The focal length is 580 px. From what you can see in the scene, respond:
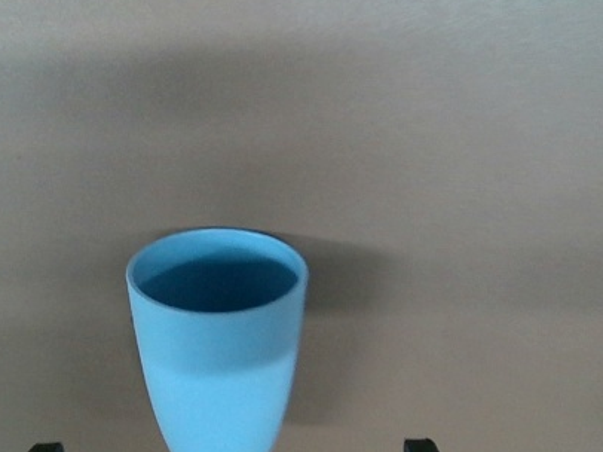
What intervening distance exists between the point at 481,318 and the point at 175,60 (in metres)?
0.188

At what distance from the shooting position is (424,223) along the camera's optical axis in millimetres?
269

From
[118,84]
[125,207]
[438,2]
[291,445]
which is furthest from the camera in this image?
[291,445]

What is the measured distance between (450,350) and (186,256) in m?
0.140

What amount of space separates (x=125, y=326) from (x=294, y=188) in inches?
4.76

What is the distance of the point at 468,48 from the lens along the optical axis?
24.1 cm

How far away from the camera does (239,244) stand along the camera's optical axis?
0.276 m

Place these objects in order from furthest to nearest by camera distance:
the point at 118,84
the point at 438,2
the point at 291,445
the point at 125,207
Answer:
the point at 291,445, the point at 125,207, the point at 118,84, the point at 438,2

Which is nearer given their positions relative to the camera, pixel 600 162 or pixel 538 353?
pixel 600 162

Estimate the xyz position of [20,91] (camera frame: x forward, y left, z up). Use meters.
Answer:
(0.262, 0.131, 0.063)

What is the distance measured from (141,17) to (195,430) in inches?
7.24

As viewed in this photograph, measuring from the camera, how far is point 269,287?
279 millimetres

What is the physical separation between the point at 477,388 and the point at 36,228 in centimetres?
24.1

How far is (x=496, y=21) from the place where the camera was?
0.775 ft

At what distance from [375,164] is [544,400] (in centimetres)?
15.3

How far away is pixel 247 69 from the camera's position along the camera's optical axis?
9.87 inches

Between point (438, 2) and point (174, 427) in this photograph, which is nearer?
point (438, 2)

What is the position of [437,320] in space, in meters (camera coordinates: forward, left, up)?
(0.286, -0.067, -0.047)

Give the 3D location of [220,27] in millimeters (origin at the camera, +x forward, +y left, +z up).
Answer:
(245, 35, 84)

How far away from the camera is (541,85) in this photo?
24.4 cm

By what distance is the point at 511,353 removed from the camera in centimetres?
28.9

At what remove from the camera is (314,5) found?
23.9 centimetres

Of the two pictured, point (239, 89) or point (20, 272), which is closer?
point (239, 89)
